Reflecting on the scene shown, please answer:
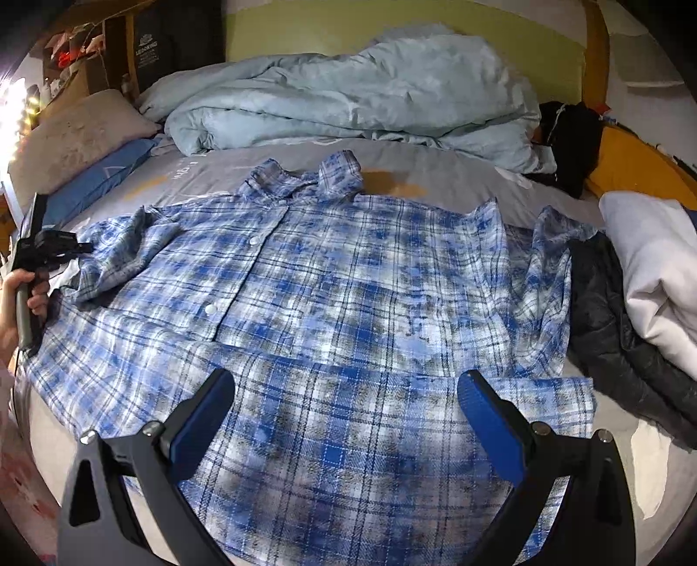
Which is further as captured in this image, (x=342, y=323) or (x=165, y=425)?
(x=342, y=323)

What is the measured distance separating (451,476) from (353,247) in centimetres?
23.5

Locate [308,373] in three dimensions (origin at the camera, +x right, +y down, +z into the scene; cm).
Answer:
(-2.4, 5.1, 17.0)

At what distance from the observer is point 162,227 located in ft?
1.078

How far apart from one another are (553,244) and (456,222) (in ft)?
0.424

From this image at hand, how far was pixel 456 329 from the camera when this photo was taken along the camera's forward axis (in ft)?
0.672

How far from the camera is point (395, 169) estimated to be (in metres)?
0.457

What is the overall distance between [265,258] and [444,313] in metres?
0.191

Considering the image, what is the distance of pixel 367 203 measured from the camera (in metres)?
0.354

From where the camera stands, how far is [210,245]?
0.308m

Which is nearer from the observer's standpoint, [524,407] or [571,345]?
[524,407]

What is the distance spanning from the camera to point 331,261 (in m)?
0.272

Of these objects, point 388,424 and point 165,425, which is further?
point 388,424

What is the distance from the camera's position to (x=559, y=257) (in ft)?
0.748

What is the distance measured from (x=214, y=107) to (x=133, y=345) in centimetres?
69.6

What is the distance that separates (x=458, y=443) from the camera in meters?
0.129

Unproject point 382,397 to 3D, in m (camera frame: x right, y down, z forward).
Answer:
(0.023, 0.064, 0.158)

